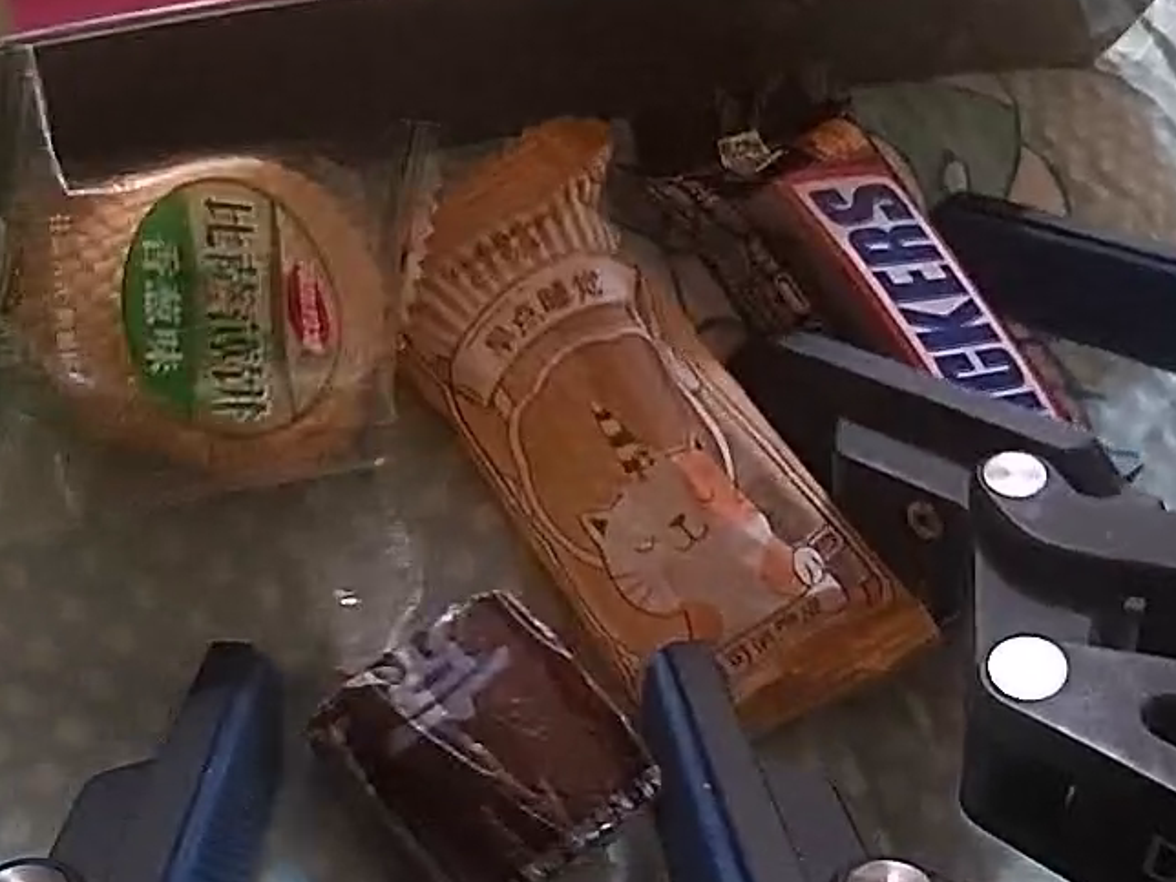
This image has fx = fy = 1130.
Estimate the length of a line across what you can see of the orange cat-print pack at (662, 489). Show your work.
Physical size ≈ 7.4 cm
Endpoints: (458, 179), (806, 709)
Apparent size = sqrt((806 - 458)^2 + (709 - 179)^2) = 634 px
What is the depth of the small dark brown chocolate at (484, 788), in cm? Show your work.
Physical size ≈ 2.4 cm
Endpoints: (412, 850), (599, 691)
Apparent size = sqrt((599 - 412)^2 + (850 - 691)^2) = 245 px
Depth = focal length * physical size / apparent size = 1130 * 2.4 / 245 = 11.1 cm
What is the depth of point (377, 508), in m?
0.131
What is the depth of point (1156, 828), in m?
0.074
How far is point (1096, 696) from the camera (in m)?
0.082
